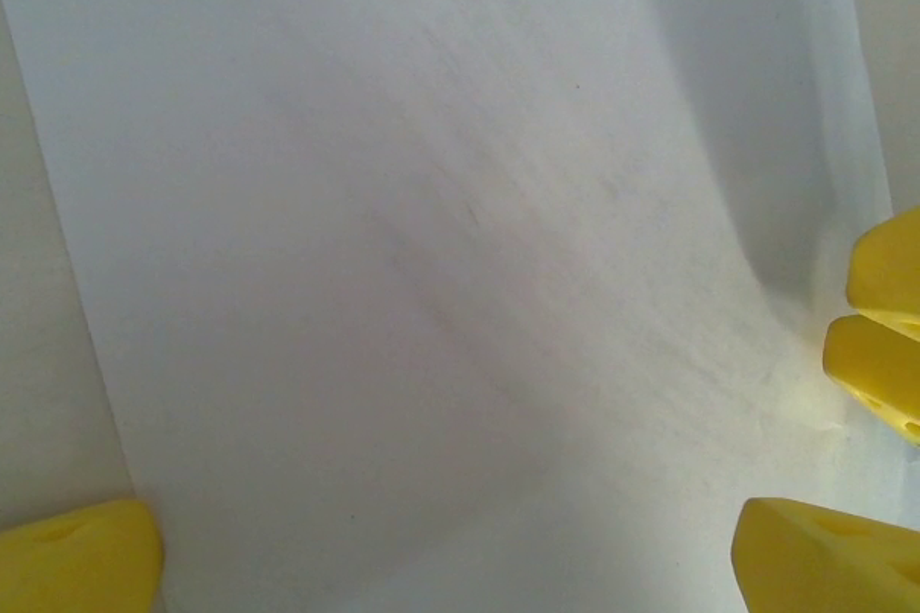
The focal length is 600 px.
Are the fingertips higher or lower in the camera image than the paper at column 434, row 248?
lower

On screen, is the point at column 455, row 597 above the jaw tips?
no

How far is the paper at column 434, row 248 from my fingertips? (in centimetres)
5.2

